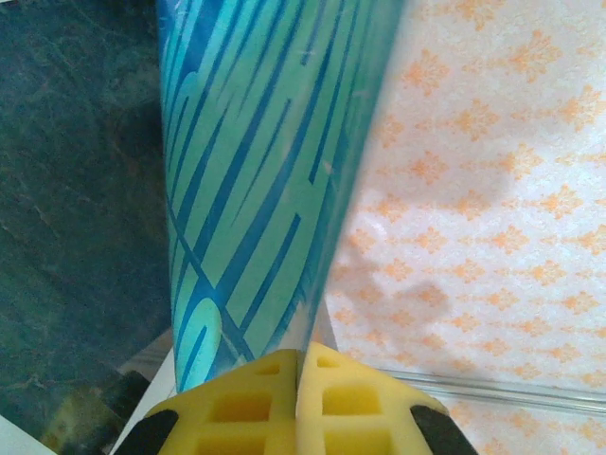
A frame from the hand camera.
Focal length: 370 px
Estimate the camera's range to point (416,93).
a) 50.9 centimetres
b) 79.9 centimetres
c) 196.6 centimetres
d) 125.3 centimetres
a)
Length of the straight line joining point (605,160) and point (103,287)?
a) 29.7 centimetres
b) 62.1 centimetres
b)
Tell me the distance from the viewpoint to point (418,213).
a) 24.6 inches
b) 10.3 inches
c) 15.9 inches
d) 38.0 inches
a)
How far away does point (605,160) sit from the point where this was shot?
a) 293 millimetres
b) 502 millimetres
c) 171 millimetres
b)
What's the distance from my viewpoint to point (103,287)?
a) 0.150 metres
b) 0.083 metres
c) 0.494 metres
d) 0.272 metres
d)
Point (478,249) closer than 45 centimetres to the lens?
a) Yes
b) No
b)
